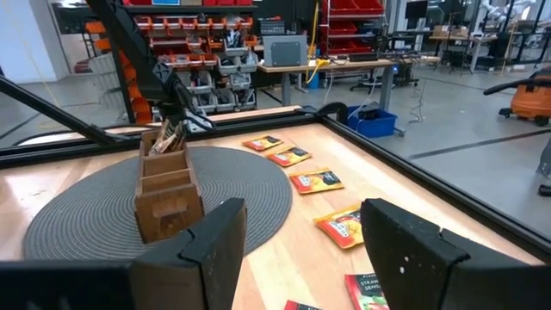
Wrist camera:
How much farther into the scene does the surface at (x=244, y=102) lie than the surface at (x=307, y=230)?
6.1 feet.
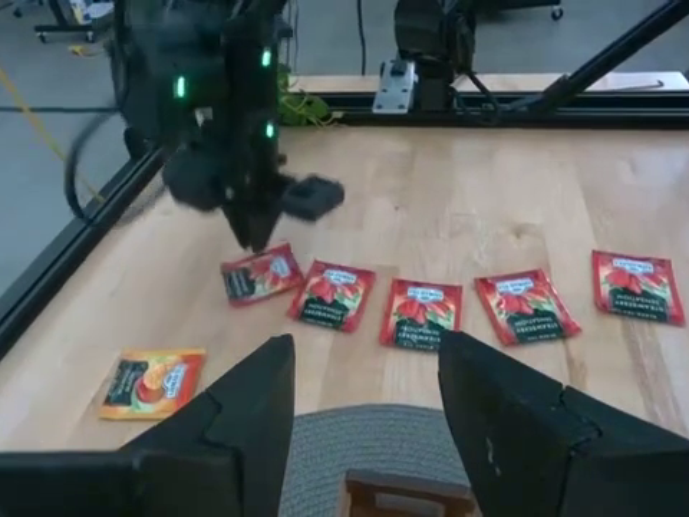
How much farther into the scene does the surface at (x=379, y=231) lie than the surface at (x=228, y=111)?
0.5 feet.
